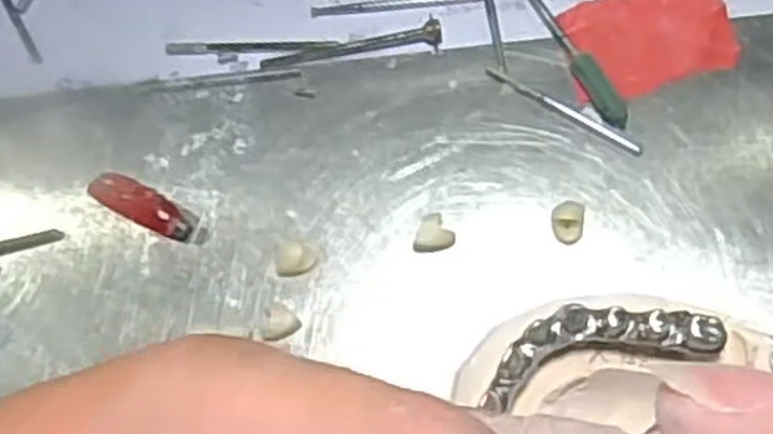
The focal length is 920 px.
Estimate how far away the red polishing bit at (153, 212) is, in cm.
22.0
